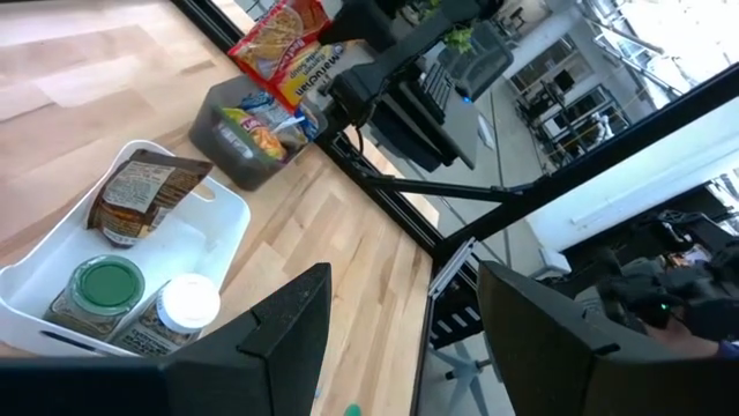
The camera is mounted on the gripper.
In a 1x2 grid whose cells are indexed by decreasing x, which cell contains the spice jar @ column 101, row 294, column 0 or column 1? column 1
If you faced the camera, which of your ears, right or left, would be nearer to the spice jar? right
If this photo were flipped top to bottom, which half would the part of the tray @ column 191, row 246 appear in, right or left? left
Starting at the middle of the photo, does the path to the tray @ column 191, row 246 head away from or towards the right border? away from
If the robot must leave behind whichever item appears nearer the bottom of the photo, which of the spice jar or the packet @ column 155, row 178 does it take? the packet
